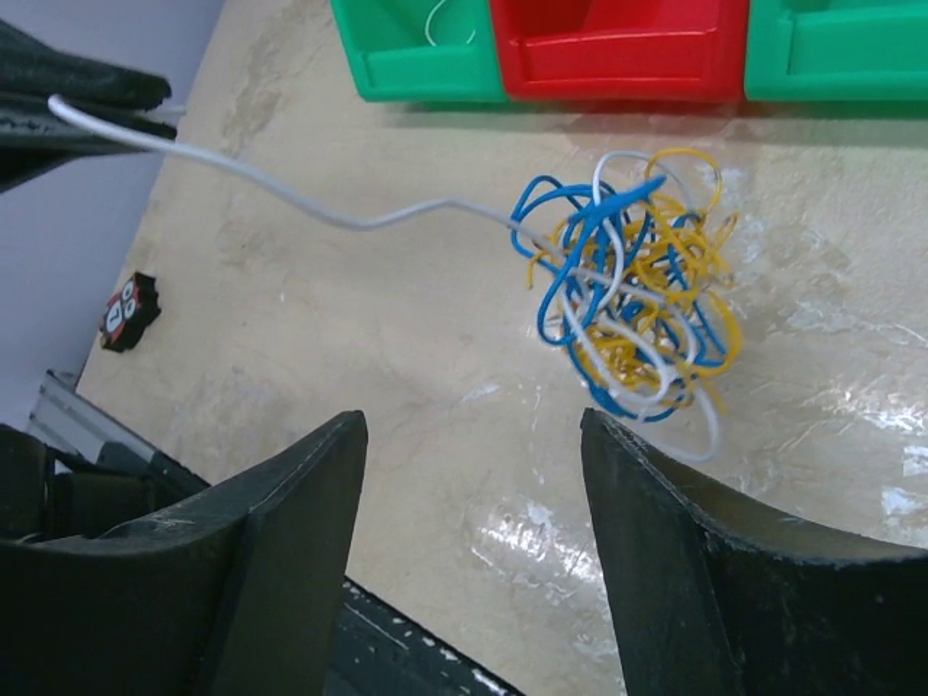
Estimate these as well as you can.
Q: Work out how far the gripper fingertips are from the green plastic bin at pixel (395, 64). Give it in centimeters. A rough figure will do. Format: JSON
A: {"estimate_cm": 27}
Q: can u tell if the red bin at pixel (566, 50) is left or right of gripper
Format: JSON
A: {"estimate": "right"}
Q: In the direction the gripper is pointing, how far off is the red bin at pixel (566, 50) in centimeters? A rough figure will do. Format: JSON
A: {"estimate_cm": 19}
